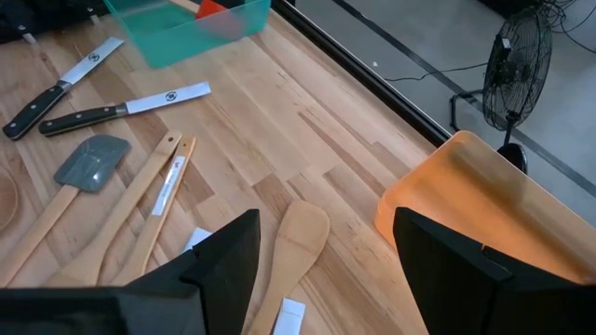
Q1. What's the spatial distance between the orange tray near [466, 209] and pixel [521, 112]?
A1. Around 116.1 cm.

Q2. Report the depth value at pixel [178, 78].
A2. Around 50.5 cm.

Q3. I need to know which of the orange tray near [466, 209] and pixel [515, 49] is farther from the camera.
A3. Pixel [515, 49].

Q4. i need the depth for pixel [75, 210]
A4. Around 37.0 cm.

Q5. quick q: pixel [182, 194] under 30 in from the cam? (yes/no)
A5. Yes.

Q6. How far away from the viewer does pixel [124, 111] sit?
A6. Around 44.5 cm.

